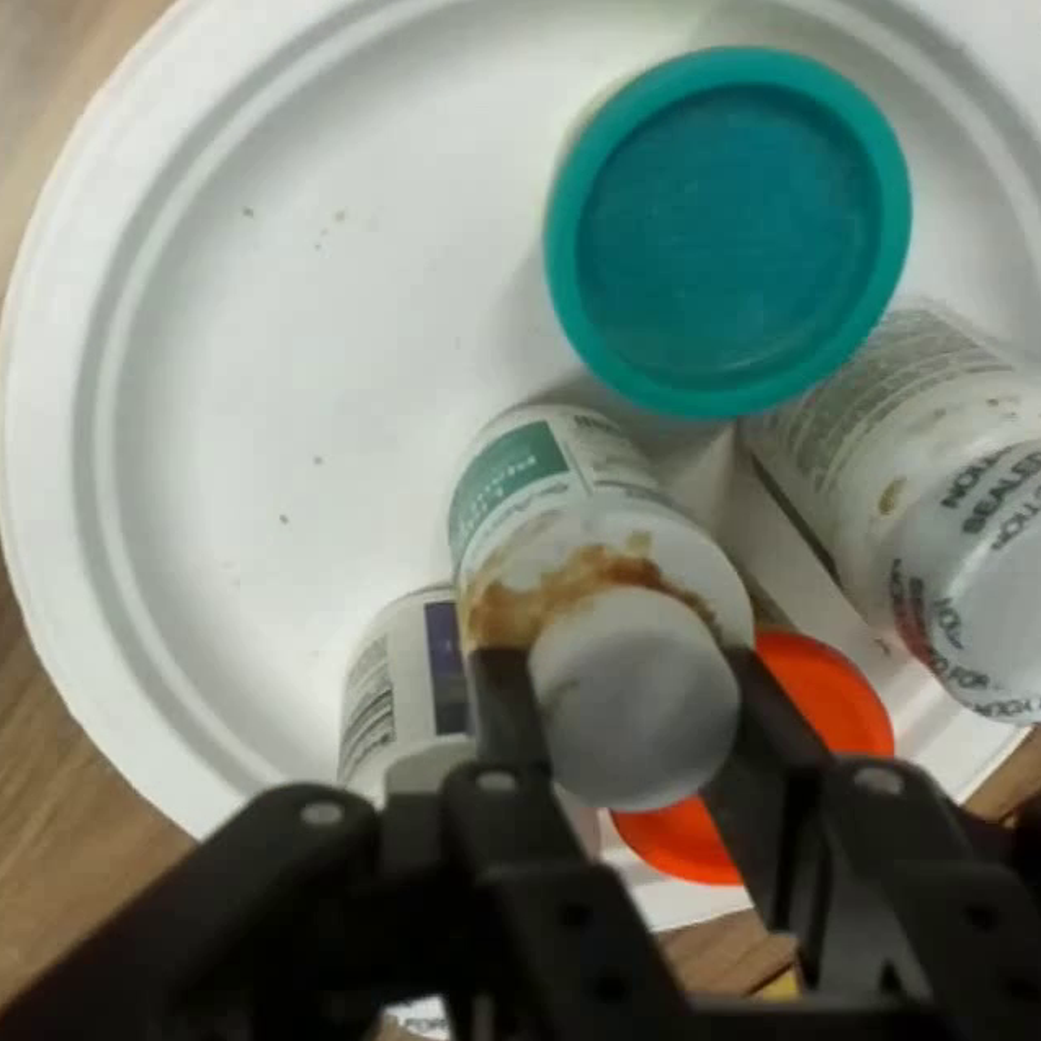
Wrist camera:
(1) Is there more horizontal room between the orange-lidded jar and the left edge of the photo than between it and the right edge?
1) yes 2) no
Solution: 1
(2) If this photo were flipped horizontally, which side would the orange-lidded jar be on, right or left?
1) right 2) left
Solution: 2
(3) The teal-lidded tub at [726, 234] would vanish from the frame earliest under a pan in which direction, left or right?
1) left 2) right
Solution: 1
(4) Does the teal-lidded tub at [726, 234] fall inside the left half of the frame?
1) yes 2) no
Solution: 2
